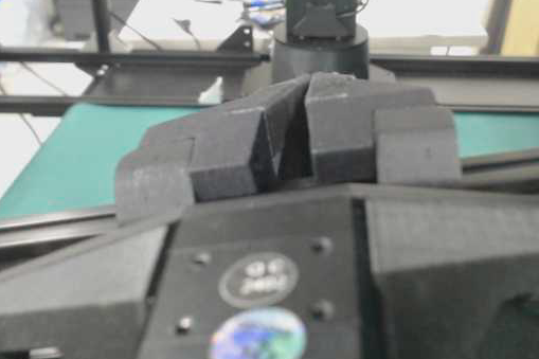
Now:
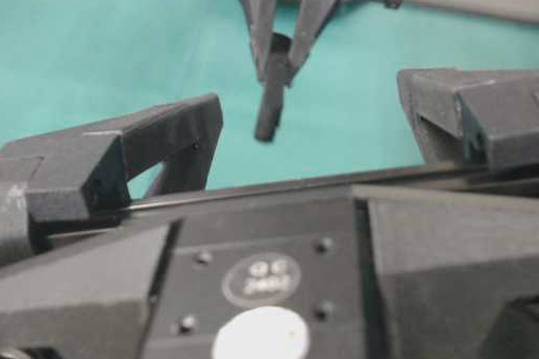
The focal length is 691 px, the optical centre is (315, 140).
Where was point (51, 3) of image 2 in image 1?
[94, 153]
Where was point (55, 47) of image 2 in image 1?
[99, 190]
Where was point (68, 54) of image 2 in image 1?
[111, 195]
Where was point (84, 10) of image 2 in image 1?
[124, 155]
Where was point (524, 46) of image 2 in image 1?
out of view
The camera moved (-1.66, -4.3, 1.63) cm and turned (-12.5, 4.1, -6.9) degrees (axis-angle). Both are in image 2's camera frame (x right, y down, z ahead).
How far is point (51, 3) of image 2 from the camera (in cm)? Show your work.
In image 1: (94, 153)
Lens distortion: small
Corrected for the turn = (94, 153) rotated by (12.5, -4.1, 6.9) degrees = (41, -32)
Shift in y = -32 − 3 = -35 px
Pixels from centre = -32 − 140 = -172 px
Depth = (focal length × move down − pixels from centre × move ahead) ÷ shift = (691 × (-4.3) − (-172) × 1.63) ÷ (-35) = (-2971.3 − (-280.36)) ÷ (-35) = -2690.94 ÷ (-35) = 76.9 cm
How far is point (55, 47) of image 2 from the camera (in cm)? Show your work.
In image 1: (99, 190)
Lens distortion: small
Corrected for the turn = (99, 190) rotated by (12.5, -4.1, 6.9) degrees = (45, 7)
Shift in y = 7 − 47 = -40 px
Pixels from centre = 7 − 140 = -133 px
Depth = (focal length × move down − pixels from centre × move ahead) ÷ shift = (691 × (-4.3) − (-133) × 1.63) ÷ (-40) = (-2971.3 − (-216.79)) ÷ (-40) = -2754.51 ÷ (-40) = 68.9 cm
